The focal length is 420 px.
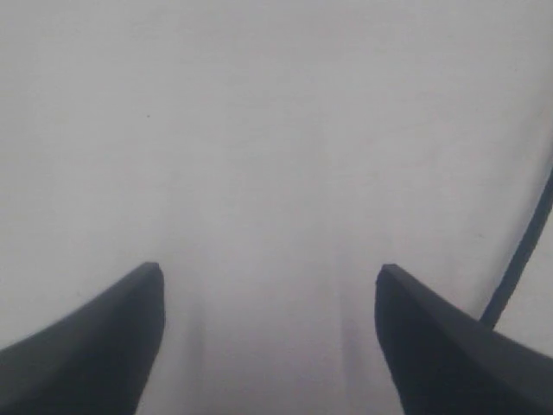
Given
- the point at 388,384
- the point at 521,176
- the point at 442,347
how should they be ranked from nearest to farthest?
the point at 442,347 < the point at 388,384 < the point at 521,176

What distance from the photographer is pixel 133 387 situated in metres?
0.098

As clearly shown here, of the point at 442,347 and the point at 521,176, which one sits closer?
the point at 442,347

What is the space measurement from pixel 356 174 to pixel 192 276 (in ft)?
0.322

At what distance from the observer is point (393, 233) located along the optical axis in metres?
0.214

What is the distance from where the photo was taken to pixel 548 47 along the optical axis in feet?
0.841

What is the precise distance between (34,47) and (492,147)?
0.847 feet

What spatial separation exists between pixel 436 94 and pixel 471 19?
6.0cm

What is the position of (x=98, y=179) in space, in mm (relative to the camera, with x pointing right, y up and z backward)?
(-89, 5, -216)

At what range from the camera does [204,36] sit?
247 mm

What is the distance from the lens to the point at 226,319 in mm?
197

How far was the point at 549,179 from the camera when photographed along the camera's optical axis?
0.227 m

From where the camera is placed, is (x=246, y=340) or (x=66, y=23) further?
(x=66, y=23)

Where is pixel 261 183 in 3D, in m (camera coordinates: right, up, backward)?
(-0.007, 0.002, -0.219)

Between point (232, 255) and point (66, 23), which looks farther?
point (66, 23)

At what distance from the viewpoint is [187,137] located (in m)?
0.226

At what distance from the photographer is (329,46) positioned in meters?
0.249

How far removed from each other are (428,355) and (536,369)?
0.078 ft

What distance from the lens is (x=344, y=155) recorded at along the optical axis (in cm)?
22.7

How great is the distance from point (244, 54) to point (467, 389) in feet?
0.694

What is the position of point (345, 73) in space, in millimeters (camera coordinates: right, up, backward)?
(40, 65, -244)

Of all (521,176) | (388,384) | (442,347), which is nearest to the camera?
(442,347)

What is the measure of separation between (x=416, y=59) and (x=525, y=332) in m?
0.154
